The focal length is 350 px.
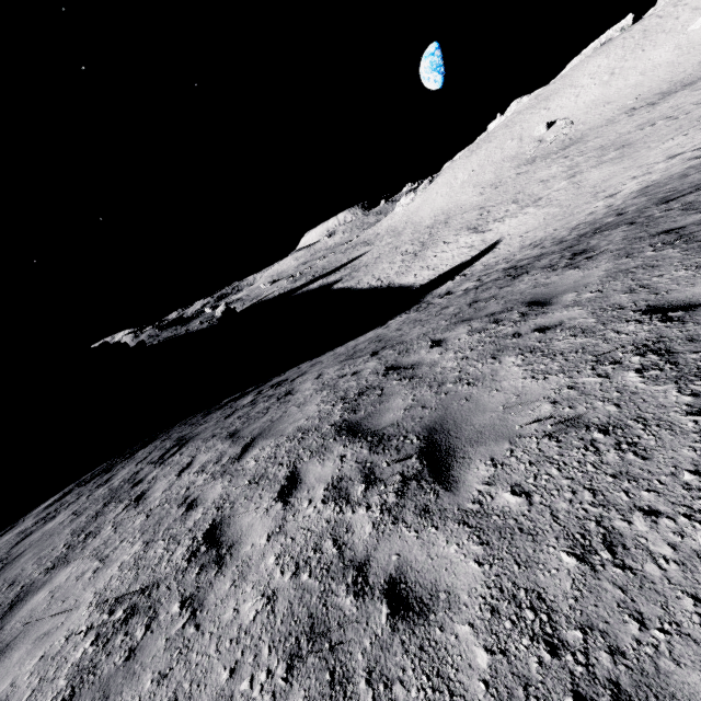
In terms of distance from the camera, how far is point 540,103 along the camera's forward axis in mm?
62625

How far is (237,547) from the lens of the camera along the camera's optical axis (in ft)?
12.3

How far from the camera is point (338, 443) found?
473 cm

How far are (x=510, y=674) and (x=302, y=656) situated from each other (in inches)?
51.9

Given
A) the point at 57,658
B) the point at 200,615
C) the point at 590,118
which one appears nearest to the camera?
the point at 200,615

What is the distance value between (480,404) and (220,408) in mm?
12431

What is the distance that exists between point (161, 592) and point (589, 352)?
17.2ft

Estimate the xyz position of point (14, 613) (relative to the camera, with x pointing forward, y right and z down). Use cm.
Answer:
(505, -484, 380)

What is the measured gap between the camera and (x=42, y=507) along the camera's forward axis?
10789 mm

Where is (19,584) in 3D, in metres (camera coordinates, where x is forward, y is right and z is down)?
(5.95, -5.63, 3.97)

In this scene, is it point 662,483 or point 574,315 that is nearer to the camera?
point 662,483

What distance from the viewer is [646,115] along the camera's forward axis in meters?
34.3

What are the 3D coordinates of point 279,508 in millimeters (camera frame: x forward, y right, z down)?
(4012, -809, 1812)

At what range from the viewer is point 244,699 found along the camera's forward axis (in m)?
2.24

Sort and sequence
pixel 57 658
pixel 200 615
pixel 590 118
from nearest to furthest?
pixel 200 615, pixel 57 658, pixel 590 118

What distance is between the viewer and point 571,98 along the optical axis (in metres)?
56.1

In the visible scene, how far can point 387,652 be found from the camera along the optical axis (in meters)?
2.06

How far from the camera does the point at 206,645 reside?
2.78 m

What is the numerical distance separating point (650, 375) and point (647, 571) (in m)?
1.89

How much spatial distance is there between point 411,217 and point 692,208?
245 ft

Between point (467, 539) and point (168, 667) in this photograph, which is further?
point (168, 667)

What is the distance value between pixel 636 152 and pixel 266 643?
120 feet

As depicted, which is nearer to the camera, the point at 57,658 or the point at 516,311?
the point at 57,658
